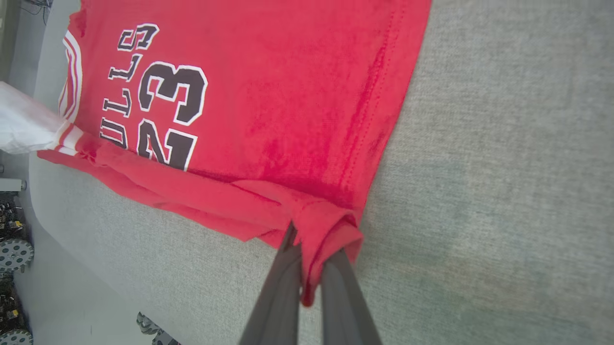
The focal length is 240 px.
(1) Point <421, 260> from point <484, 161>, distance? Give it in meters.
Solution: 0.053 meters.
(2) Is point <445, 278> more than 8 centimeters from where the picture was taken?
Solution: Yes.
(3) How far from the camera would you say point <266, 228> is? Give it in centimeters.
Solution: 14.0 centimeters.
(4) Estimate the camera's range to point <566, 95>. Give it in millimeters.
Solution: 92 millimeters.
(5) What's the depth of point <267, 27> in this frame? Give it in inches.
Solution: 5.6 inches.
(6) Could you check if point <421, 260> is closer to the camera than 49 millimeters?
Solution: No.
